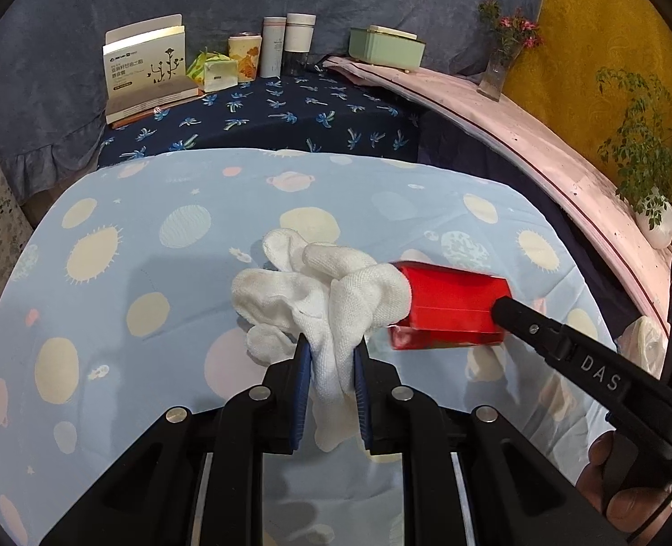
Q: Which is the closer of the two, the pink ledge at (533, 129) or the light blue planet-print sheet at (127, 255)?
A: The light blue planet-print sheet.
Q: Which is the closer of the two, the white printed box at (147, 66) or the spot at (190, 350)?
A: The spot at (190, 350).
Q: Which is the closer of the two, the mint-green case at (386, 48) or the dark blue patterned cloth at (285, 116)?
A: The dark blue patterned cloth.
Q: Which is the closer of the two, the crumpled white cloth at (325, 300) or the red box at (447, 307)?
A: The crumpled white cloth.
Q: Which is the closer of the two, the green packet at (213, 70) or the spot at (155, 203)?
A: The spot at (155, 203).
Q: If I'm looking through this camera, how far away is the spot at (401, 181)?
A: 277 millimetres.
